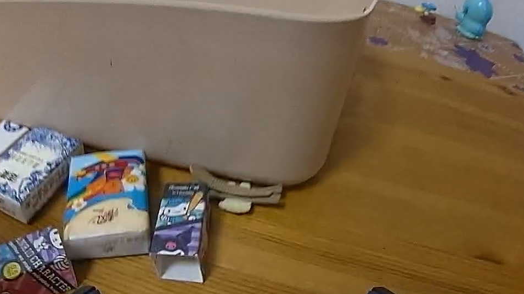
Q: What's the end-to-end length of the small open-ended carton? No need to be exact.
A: 53 mm.
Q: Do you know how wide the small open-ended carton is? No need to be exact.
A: 27 mm.
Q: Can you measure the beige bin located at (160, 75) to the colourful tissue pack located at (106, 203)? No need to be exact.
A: 74 mm.
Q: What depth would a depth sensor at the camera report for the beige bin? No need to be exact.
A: 201 mm.
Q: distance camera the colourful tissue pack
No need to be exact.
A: 215 mm.
